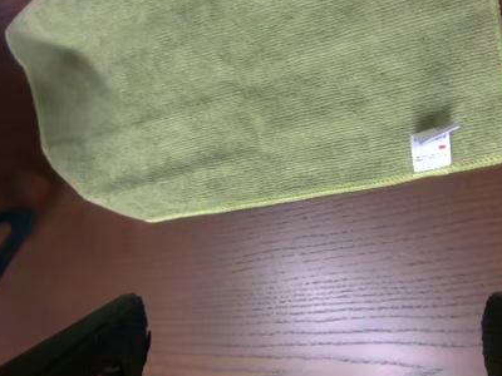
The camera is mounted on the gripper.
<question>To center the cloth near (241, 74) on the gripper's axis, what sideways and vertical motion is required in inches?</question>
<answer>Left 1.7 inches, then up 0.9 inches.</answer>
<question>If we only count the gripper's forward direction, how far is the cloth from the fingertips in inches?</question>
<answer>Approx. 7.4 inches.</answer>
